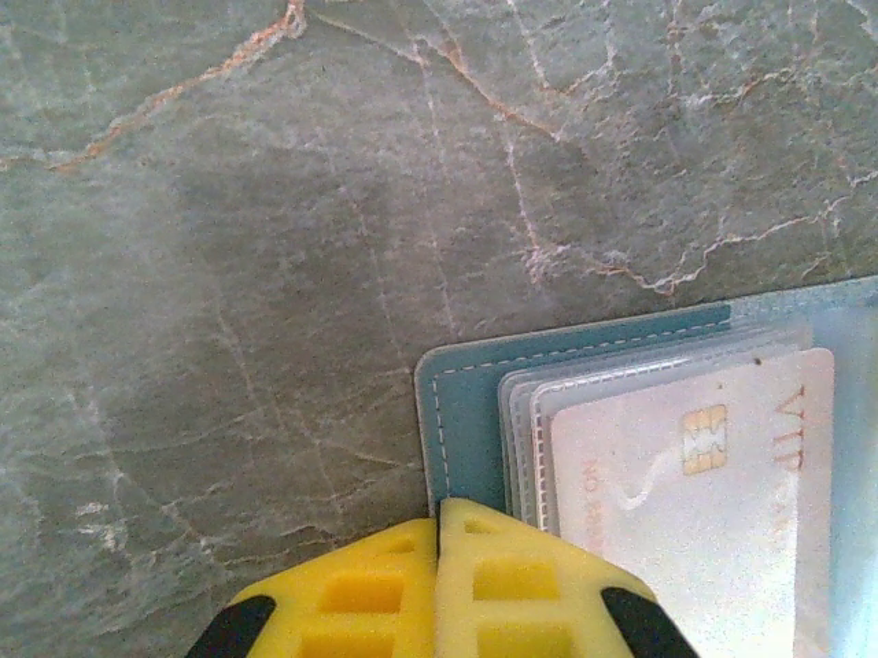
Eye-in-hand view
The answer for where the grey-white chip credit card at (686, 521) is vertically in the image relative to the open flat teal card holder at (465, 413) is down.
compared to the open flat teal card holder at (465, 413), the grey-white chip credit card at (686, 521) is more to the right in this shot.
